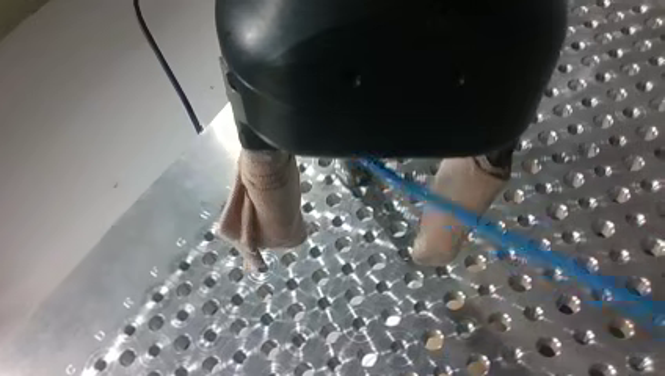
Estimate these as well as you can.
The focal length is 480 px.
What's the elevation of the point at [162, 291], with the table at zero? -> ~0.0 inches
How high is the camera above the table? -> ~7.9 inches
